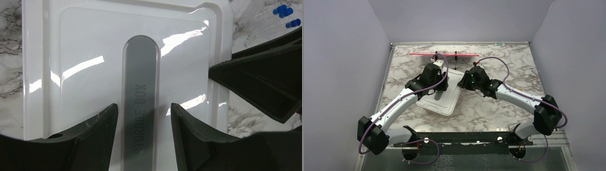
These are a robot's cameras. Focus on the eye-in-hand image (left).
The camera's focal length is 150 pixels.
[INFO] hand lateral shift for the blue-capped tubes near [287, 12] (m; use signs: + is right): 0.246
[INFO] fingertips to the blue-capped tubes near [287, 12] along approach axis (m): 0.191
